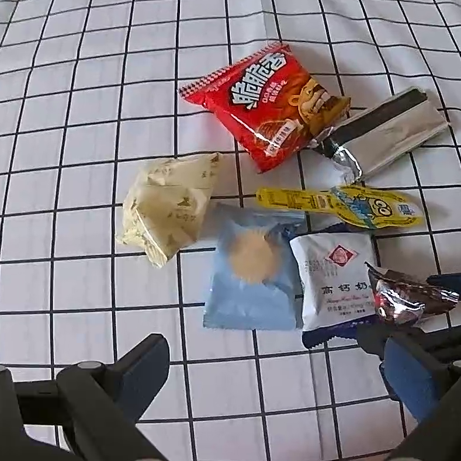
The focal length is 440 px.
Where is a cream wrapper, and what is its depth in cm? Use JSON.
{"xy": [168, 210], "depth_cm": 26.2}
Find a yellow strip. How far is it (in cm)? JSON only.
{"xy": [340, 204], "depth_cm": 30.2}
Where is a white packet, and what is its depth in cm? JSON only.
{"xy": [334, 280], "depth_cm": 28.3}
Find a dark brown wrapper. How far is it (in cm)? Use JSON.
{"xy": [405, 300], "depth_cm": 26.3}
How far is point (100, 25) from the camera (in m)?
0.366
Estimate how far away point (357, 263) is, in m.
0.289
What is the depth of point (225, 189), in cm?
31.9
